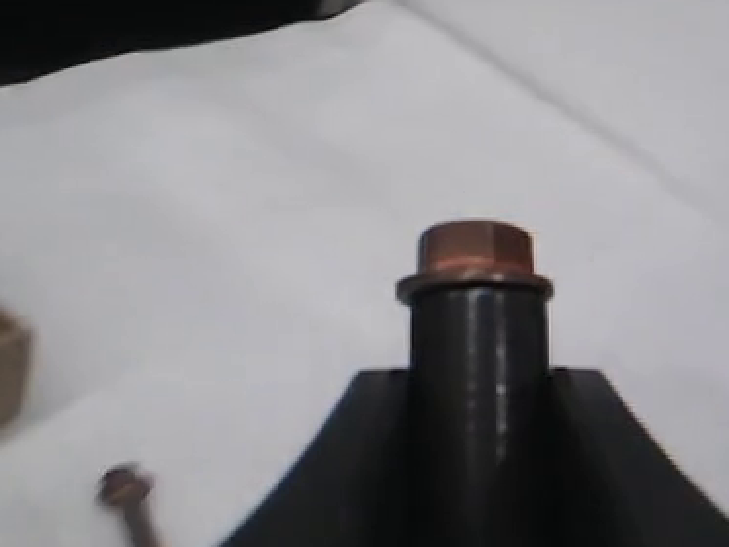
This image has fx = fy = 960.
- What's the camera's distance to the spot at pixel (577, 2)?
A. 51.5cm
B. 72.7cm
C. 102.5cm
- B
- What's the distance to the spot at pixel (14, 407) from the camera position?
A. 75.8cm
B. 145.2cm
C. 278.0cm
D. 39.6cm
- D
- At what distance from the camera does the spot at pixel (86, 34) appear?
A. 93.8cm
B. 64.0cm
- B
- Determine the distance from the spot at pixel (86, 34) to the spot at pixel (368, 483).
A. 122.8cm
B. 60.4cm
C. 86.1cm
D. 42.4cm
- B
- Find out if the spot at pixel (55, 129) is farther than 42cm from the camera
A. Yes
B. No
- A
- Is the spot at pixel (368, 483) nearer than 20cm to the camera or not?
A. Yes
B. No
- A
